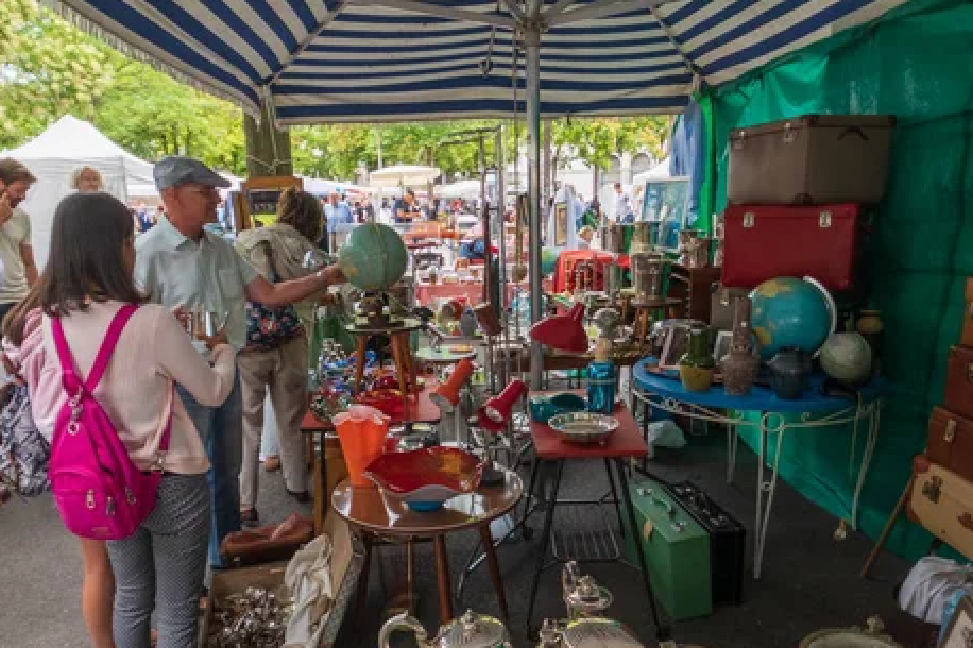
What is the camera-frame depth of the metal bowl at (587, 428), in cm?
276.0
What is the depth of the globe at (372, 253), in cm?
307.6
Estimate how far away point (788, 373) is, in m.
3.06
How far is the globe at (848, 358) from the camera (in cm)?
310.9
